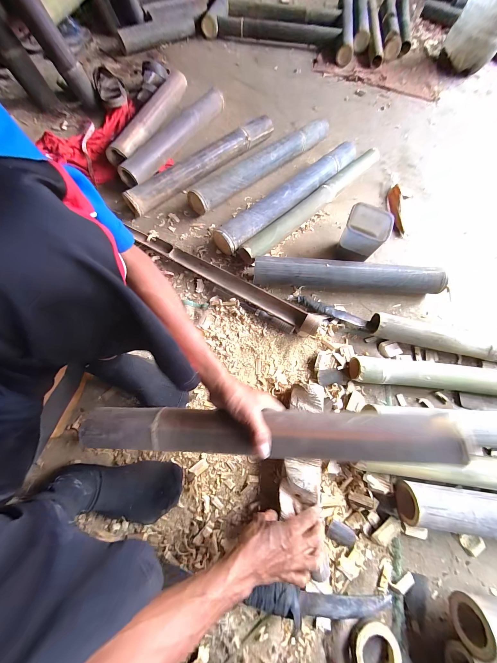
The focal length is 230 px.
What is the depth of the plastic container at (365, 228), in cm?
65.3
